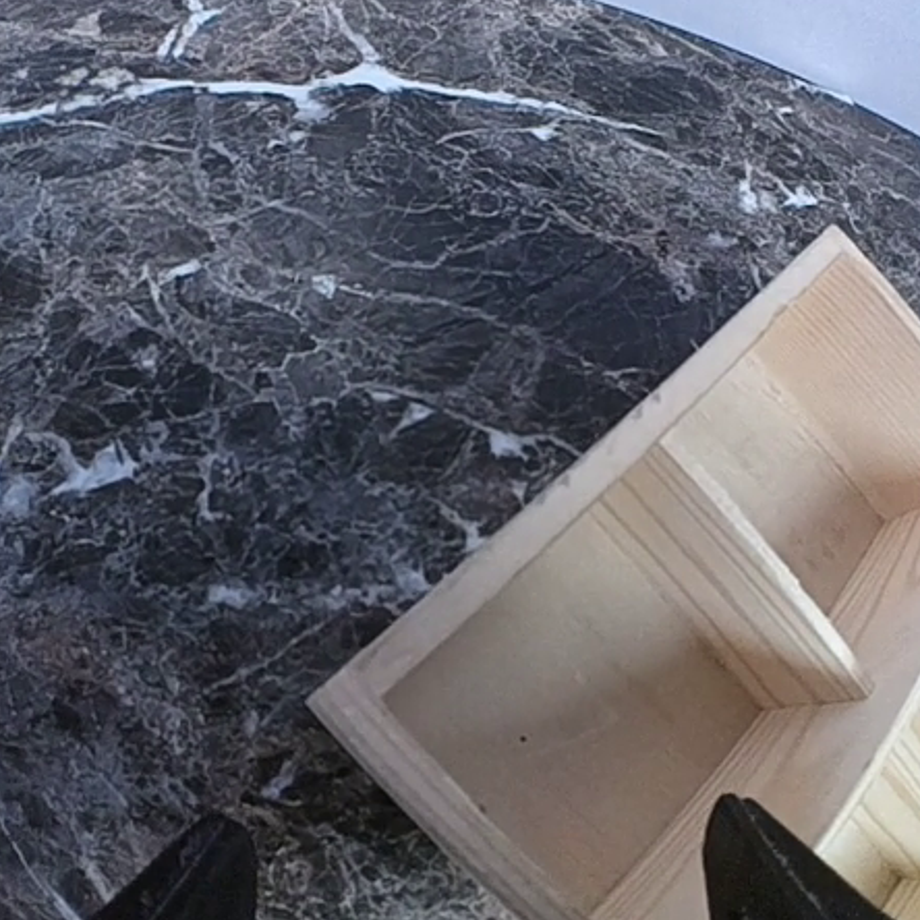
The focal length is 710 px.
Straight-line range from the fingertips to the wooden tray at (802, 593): three inches.
